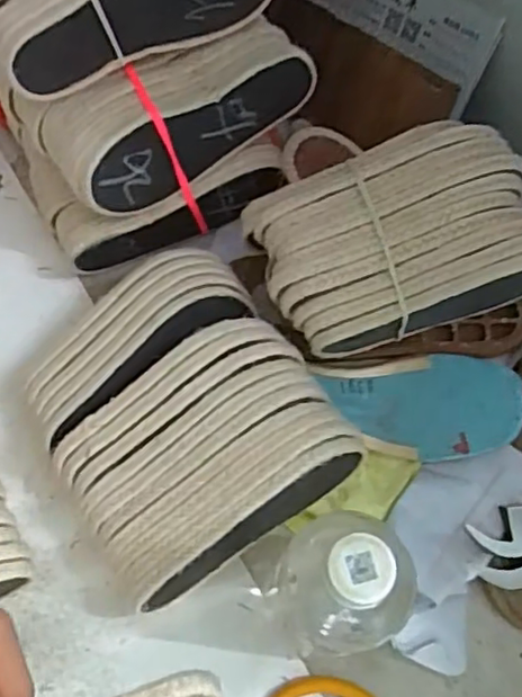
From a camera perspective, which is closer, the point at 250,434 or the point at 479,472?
the point at 250,434

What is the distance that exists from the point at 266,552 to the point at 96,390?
0.157 m

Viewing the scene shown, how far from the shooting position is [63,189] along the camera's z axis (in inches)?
20.23

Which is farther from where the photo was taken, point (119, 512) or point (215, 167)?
point (215, 167)

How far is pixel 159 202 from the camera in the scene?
0.501 meters

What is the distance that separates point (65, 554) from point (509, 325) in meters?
0.341

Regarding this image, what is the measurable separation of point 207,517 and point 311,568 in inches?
2.85

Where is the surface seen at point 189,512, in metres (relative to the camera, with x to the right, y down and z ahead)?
(-0.042, 0.096, 0.418)

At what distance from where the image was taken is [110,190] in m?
0.472

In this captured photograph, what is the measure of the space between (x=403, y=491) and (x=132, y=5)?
34.8 centimetres

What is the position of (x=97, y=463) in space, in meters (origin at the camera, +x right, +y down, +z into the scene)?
(-0.101, 0.071, 0.440)

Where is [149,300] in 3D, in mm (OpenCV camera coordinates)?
(-75, -32, 474)

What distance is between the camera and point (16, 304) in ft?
1.786

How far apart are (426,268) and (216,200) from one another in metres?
0.176

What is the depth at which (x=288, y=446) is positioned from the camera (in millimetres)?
419

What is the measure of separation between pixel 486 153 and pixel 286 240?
5.11 inches

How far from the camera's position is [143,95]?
1.487 feet

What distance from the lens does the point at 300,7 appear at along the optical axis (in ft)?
1.859

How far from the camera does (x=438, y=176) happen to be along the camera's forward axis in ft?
1.386

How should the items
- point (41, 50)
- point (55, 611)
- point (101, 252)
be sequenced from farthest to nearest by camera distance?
1. point (101, 252)
2. point (55, 611)
3. point (41, 50)

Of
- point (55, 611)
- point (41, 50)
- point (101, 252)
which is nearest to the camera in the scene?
point (41, 50)

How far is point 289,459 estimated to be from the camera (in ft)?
1.364
